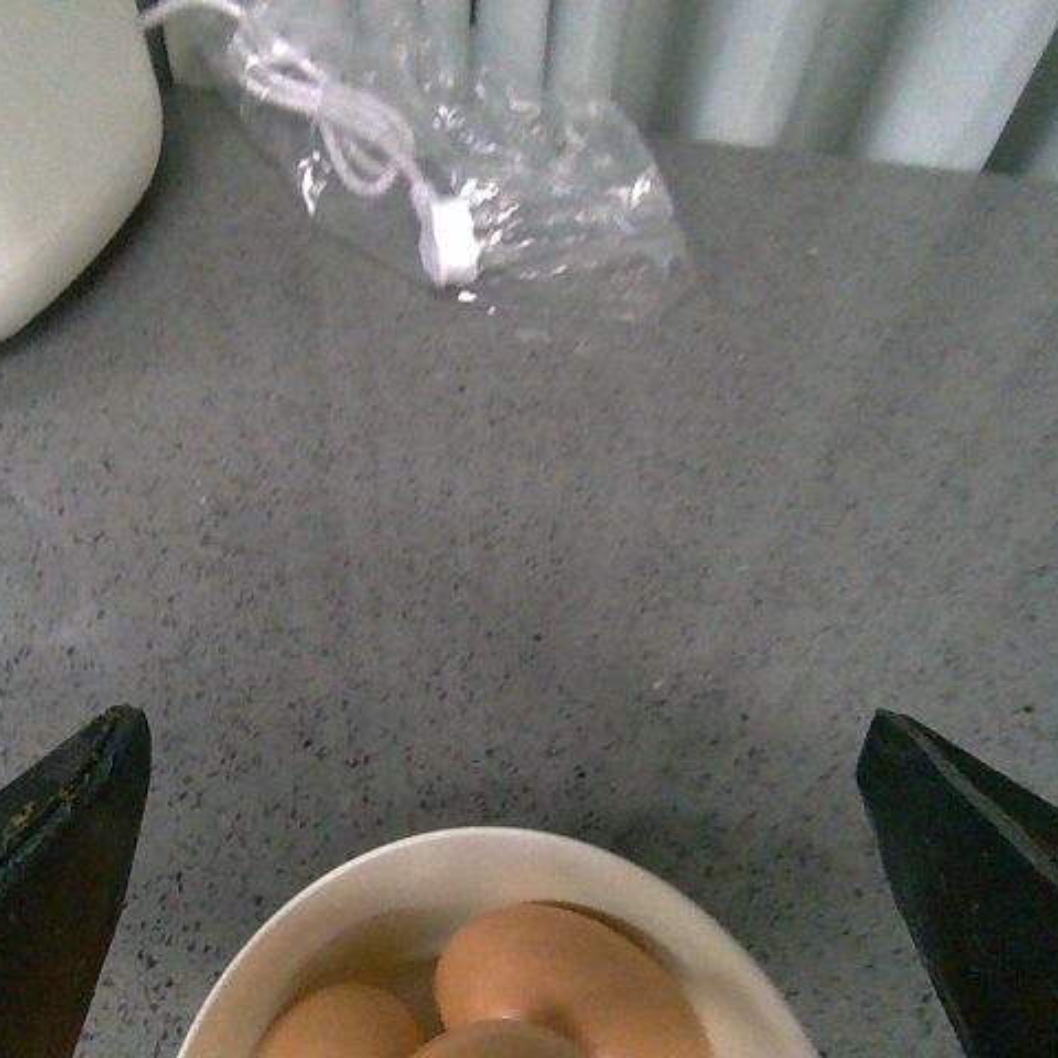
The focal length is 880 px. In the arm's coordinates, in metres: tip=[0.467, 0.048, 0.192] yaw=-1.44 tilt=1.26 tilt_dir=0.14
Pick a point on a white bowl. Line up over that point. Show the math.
White bowl: at (378, 920)
Spot straight below the gripper: (468, 972)
Gap right in the image ≈ -0.018 m
Gap up in the image ≈ 0.010 m
Image right, in the arm's axes = (cos(yaw), sin(yaw)) = (cos(-1.44), sin(-1.44)) = (0.130, -0.991)
Image up, in the arm's axes = (-sin(yaw), cos(yaw)) = (0.991, 0.130)
Move = gap right × image right + gap up × image up = -0.018 × (0.130, -0.991) + 0.010 × (0.991, 0.130) = (0.008, 0.019) m
New position = tip + move = (0.467, 0.048) + (0.008, 0.019) = (0.475, 0.067) m
Distance to move = √(0.008² + 0.019²) = 0.021 m
Lined up to begin with (within 0.02 m)? 0.021 ≥ 0.02, so no
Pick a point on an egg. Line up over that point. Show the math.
Egg: at (538, 964)
Spot straight below the gripper: (468, 972)
Gap right in the image ≈ 0.013 m
Gap up in the image ≈ 0.000 m
Image right, in the arm's axes = (cos(yaw), sin(yaw)) = (cos(-1.44), sin(-1.44)) = (0.130, -0.991)
Image up, in the arm's axes = (-sin(yaw), cos(yaw)) = (0.991, 0.130)
Move = gap right × image right + gap up × image up = 0.013 × (0.130, -0.991) + 0.000 × (0.991, 0.130) = (0.002, -0.013) m
New position = tip + move = (0.467, 0.048) + (0.002, -0.013) = (0.469, 0.035) m
Distance to move = √(0.002² + (-0.013)²) = 0.013 m
Lined up to begin with (within 0.02 m)? 0.013 < 0.02, so yes
